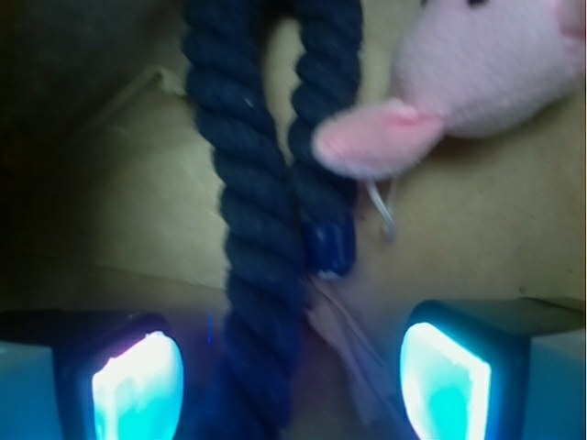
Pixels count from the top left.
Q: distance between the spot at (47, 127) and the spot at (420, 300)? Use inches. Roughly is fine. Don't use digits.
five inches
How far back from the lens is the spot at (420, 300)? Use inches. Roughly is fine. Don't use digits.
three inches
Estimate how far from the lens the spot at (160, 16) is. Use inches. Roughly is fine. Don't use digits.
three inches
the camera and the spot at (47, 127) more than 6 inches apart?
no
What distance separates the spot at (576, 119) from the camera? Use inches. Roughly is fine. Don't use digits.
three inches
